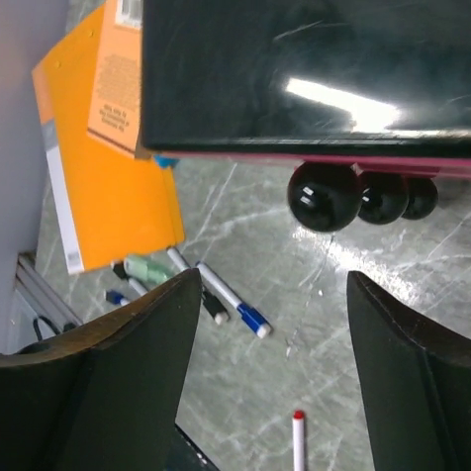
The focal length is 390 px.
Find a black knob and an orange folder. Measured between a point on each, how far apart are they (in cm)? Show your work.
Black knob: pixel (323, 191), depth ≈ 14.7 cm
Orange folder: pixel (116, 199), depth ≈ 50.0 cm
Difference across the image ≈ 23.4 cm
Depth difference = 50.0 - 14.7 = 35.3 cm
Distance = sqrt(difference across the image^2 + depth difference^2) = sqrt(23.4^2 + 35.3^2) = 42.4 cm
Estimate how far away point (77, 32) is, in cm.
51.6
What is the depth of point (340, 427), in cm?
33.8
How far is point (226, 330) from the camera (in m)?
0.41
